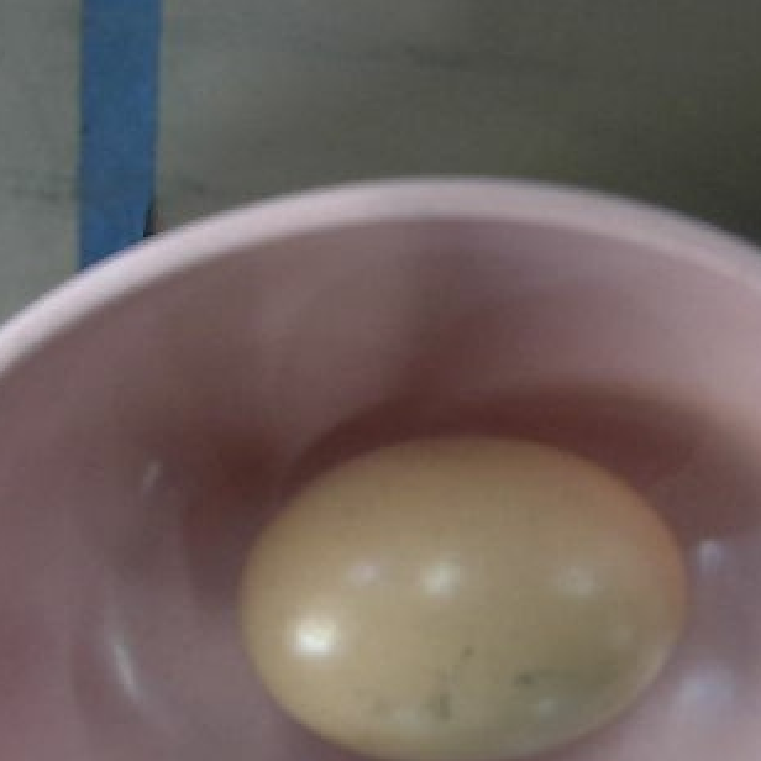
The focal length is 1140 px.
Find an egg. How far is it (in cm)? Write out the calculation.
Pixel: (465, 596)
Edge pixels: (240, 601), (685, 601)
Span in pixels = 685 - 240 = 445 px
Real span ≈ 5.8 cm
Depth = focal length · real span / span in pixels = 1140 · 5.8 / 445 = 14.9 cm
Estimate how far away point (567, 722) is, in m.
0.15
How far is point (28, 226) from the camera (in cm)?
15.6
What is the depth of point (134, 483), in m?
0.15
